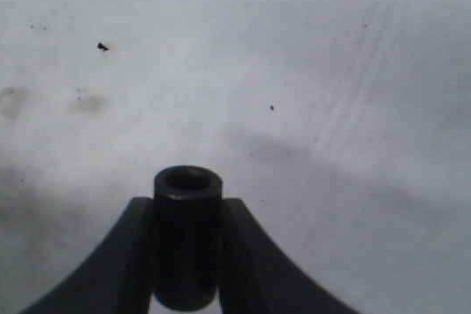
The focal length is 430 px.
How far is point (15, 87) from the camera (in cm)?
17.5
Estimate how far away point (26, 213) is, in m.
0.180
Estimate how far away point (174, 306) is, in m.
0.110
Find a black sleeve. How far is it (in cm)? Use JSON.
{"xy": [186, 249], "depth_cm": 10.4}
